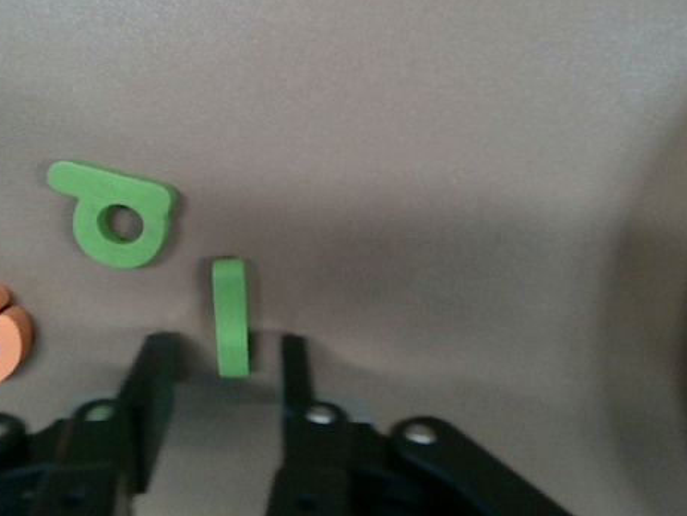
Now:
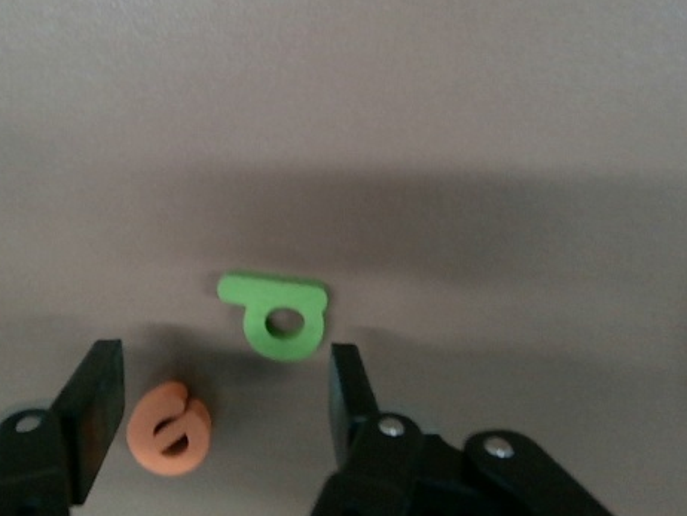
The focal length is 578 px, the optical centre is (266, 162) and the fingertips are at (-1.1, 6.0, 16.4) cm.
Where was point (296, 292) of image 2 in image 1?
[136, 189]
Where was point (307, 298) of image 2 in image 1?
[148, 197]
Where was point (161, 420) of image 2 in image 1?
out of view
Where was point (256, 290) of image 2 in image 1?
[91, 181]
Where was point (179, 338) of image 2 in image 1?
[2, 231]
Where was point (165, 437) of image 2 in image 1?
out of view
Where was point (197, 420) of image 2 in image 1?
[10, 325]
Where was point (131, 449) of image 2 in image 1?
out of view
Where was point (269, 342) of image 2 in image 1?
[101, 244]
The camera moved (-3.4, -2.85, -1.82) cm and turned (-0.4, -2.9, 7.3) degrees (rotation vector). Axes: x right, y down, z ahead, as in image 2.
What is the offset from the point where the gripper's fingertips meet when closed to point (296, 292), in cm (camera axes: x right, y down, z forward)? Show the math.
In image 1: (136, 189)
Lens distortion: small
Without the rotation = (136, 189) rotated by (0.4, 2.9, -7.3) degrees = (171, 199)
Shift in x = 171 - 296 = -125 px
Pixels from centre = 171 - 266 = -95 px
Depth = (focal length · move right - pixels from centre · move ahead) / shift = (578 · (-3.4) - (-95) · (-1.82)) / (-125) = (-1965.2 - 172.9) / (-125) = -2138.1 / (-125) = 17.1 cm
Right of the camera = (x - centre x) · depth / focal length = (296 - 266) · 17.1 / 578 = 0.9 cm
Down from the camera = (y - centre y) · depth / focal length = (292 - 162) · 17.1 / 578 = 3.8 cm
Offset = (right, down, depth) - fingertips = (0.9, 3.8, 17.1) - (-1.1, 6.0, 16.4) = (2.0, -2.2, 0.7) cm
If I closed now, would that point be between the fingertips? no
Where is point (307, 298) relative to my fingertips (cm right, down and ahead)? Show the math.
In image 1: (148, 197)
Lens distortion: small
Without the rotation = (148, 197) rotated by (0.4, 2.9, -7.3) degrees = (183, 205)
Shift in x = 183 - 307 = -124 px
Pixels from centre = 183 - 266 = -83 px
Depth = (focal length · move right - pixels from centre · move ahead) / shift = (578 · (-3.4) - (-83) · (-1.82)) / (-124) = (-1965.2 - 151.06) / (-124) = -2116.26 / (-124) = 17.1 cm
Right of the camera = (x - centre x) · depth / focal length = (307 - 266) · 17.1 / 578 = 1.2 cm
Down from the camera = (y - centre y) · depth / focal length = (298 - 162) · 17.1 / 578 = 4.0 cm
Offset = (right, down, depth) - fingertips = (1.2, 4.0, 17.1) - (-1.1, 6.0, 16.4) = (2.3, -2.0, 0.7) cm
If I closed now, would that point be between the fingertips? no
